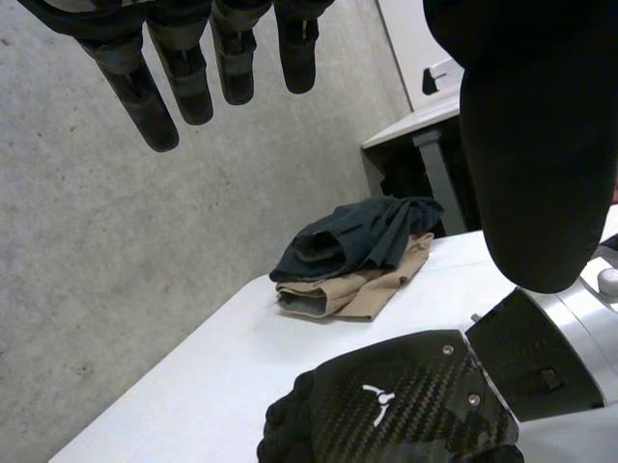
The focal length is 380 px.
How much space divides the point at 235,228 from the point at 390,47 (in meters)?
2.08

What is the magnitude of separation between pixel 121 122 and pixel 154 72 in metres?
0.17

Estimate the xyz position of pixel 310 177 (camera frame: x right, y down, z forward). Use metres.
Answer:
(0.002, -0.200, 1.311)

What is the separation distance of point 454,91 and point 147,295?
1.73m

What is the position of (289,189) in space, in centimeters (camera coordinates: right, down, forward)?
(-6.5, -14.2, 118.8)

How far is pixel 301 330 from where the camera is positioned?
59.3 cm

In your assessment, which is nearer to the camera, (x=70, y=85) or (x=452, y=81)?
(x=70, y=85)

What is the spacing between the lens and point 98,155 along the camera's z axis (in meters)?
0.69

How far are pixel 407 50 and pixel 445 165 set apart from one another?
1.15 m

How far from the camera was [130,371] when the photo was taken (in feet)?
2.17

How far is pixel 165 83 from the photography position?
0.85 m

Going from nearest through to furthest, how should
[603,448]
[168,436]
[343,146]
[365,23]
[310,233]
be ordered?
[603,448]
[168,436]
[310,233]
[343,146]
[365,23]

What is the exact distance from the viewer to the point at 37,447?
532mm

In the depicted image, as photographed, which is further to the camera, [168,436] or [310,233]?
[310,233]

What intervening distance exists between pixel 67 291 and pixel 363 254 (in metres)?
0.48

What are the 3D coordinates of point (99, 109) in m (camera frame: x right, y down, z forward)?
(-0.399, -0.239, 0.715)

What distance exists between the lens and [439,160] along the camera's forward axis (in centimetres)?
159.0

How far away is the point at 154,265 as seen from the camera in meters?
0.74

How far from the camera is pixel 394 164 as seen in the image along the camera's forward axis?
1901 mm

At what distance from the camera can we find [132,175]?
74.5cm

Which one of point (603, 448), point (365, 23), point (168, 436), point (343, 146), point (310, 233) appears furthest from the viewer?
point (365, 23)

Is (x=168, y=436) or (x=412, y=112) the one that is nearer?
(x=168, y=436)

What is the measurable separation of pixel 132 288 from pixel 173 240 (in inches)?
5.37
